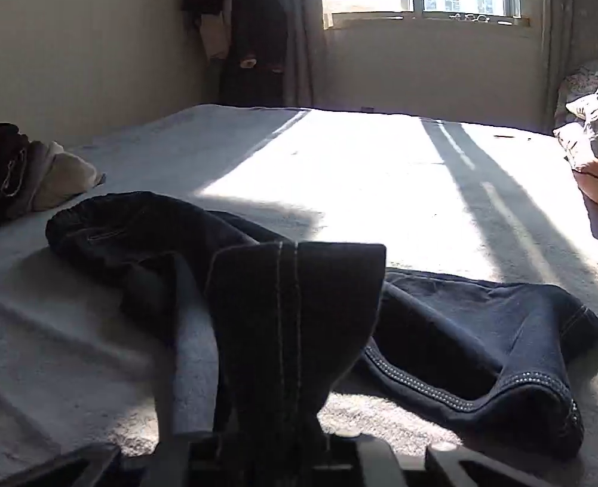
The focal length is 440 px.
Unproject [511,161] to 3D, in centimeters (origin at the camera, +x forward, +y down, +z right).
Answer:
(101.2, -21.8, 52.8)

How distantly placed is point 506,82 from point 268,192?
208.2 cm

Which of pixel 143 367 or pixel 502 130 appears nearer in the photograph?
pixel 143 367

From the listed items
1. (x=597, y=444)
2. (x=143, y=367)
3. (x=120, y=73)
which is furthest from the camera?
(x=120, y=73)

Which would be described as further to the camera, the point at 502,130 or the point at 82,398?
the point at 502,130

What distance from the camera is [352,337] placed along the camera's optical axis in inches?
4.20

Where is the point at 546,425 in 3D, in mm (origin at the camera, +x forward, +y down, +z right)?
(239, 111, 163)

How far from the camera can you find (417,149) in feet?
3.600

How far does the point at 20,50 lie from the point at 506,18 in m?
2.546

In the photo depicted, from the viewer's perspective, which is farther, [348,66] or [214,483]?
[348,66]

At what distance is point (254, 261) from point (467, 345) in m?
0.268

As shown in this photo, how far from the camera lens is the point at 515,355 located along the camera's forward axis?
0.939 feet

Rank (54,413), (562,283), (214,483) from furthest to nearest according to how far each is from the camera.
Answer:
(562,283), (54,413), (214,483)

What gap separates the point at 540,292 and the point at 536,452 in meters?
0.174

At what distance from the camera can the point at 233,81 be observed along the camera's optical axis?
2638mm

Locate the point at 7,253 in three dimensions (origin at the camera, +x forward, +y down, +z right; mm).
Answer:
(627, 2, -480)

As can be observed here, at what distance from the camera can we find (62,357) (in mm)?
362

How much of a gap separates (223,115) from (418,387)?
1.684 m

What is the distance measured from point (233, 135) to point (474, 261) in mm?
1080

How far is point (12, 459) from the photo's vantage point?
24.7cm

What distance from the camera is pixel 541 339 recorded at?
0.954 ft

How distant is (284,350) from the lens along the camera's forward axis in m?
0.105

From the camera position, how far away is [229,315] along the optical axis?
0.107 metres
